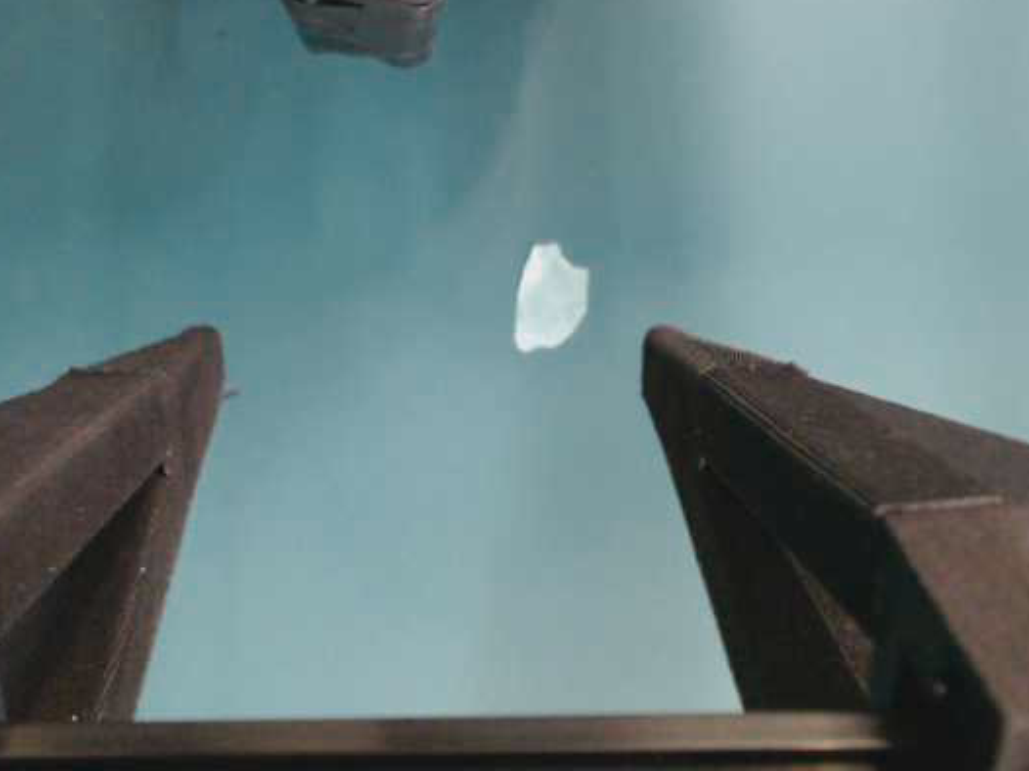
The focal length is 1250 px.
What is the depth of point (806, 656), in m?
0.127
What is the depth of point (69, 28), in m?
0.214
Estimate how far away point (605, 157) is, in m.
0.214
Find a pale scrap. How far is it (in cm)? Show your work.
Location: (552, 300)
Edge pixels: (546, 350), (558, 243)
Size in pixels = sqrt((558 - 546)^2 + (350 - 243)^2) = 108 px
True size: about 1.8 cm
Distance = focal length * true size / size in pixels = 1250 * 1.8 / 108 = 20.8 cm
